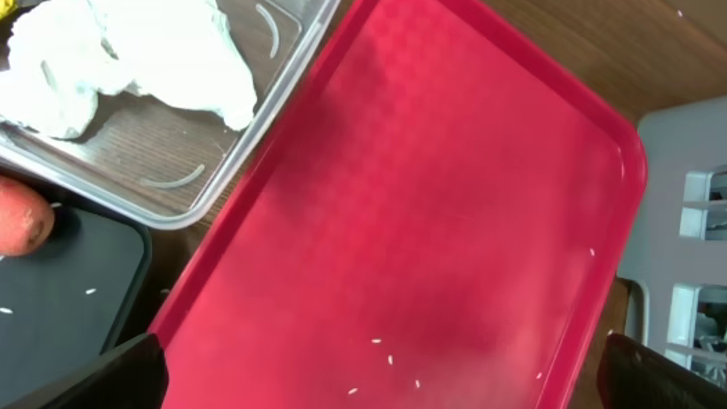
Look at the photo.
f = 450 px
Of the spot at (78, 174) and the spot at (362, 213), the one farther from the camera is the spot at (362, 213).
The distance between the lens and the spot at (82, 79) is 254 mm.
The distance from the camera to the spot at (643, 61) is 430 mm.
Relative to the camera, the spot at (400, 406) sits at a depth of 319 mm.
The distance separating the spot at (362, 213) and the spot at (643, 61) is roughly 335 mm.
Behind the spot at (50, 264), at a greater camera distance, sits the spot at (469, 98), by 95 mm.
